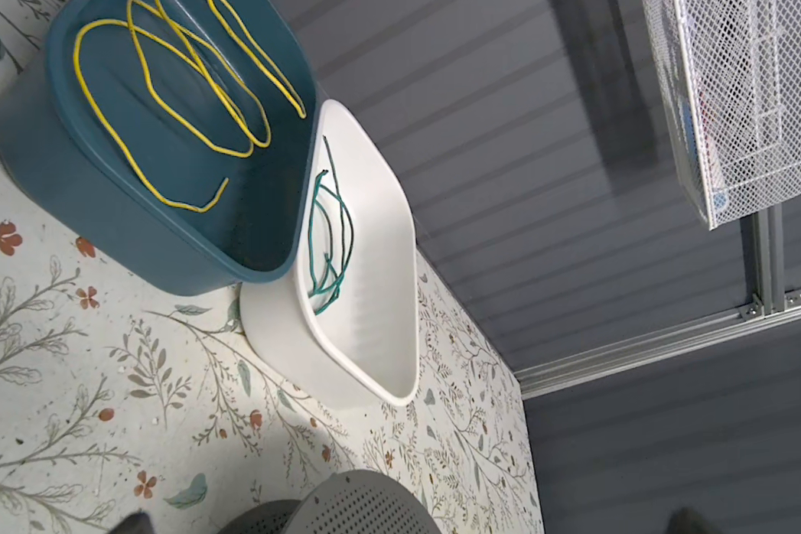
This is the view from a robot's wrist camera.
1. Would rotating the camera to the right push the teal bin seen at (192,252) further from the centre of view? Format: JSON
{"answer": "yes"}
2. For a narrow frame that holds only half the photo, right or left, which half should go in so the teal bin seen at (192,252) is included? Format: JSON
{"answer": "left"}
